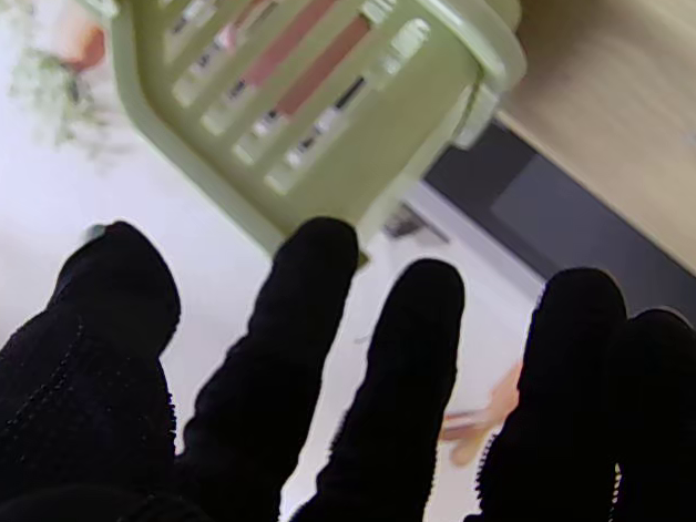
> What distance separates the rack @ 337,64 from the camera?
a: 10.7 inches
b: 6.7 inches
a
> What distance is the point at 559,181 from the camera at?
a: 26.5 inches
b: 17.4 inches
a
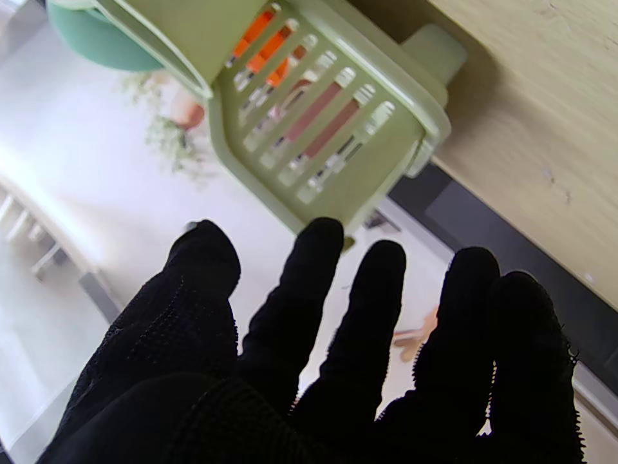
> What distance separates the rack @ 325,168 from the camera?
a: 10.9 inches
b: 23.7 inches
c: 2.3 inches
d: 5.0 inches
a
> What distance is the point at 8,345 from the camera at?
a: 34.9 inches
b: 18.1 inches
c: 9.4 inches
a
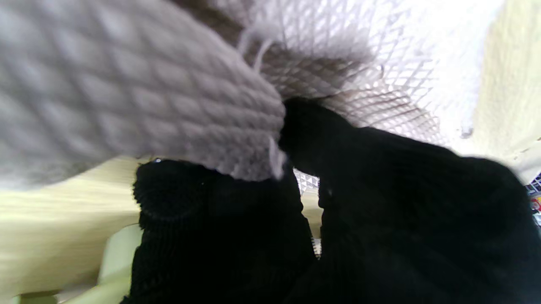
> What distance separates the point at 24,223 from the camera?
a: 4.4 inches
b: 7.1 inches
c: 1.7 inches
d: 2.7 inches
a
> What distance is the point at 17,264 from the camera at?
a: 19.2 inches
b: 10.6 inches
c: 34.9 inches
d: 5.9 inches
d
